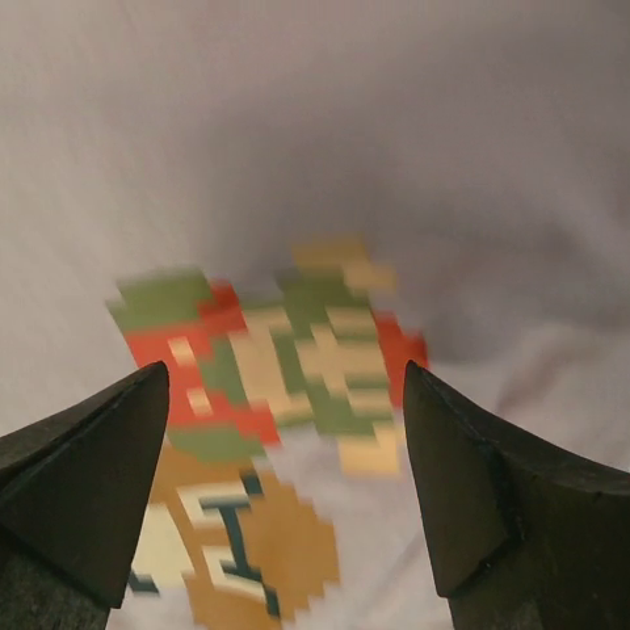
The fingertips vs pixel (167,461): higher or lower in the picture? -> higher
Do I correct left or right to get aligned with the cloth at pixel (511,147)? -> right
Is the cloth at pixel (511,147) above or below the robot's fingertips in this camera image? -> above
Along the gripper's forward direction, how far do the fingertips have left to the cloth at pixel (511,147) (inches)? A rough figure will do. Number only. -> 2
